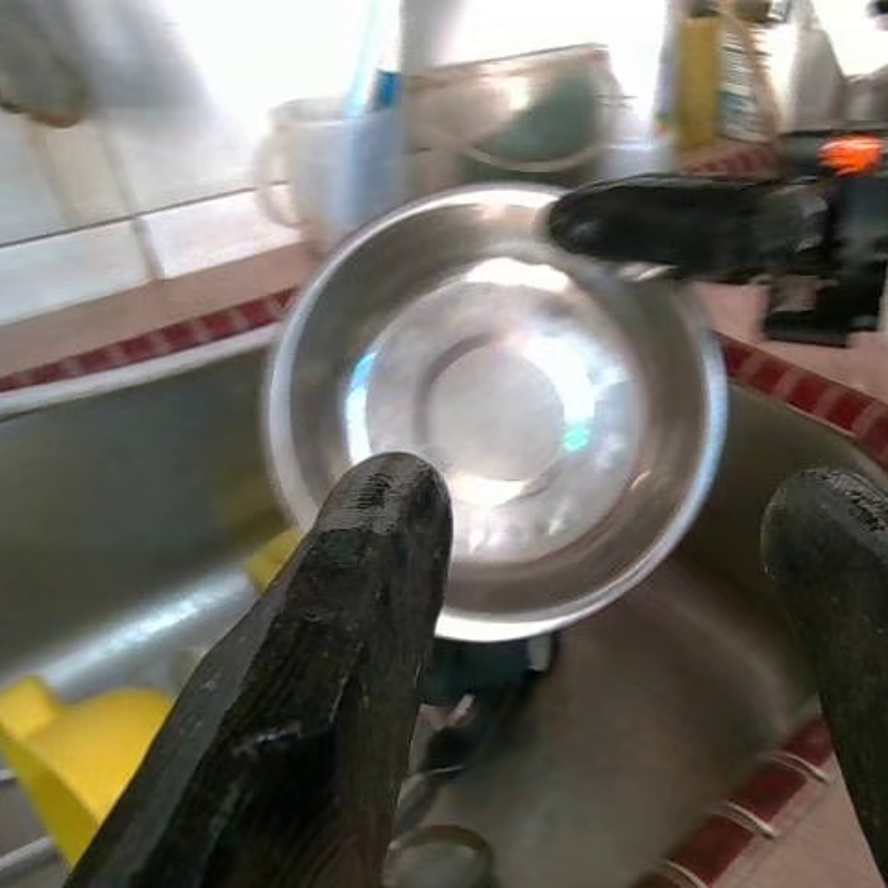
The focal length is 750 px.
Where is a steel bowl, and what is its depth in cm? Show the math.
Pixel: (559, 387)
Opposite edges: (320, 271), (669, 549)
Size in the image = √((669 − 320)² + (549 − 271)²) = 446 px
Actual size ≈ 14.1 cm
Distance = focal length × actual size ÷ size in the image = 750 × 14.1 ÷ 446 = 23.7 cm
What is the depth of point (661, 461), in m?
0.24
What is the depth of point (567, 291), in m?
0.25
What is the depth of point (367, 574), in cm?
7.1
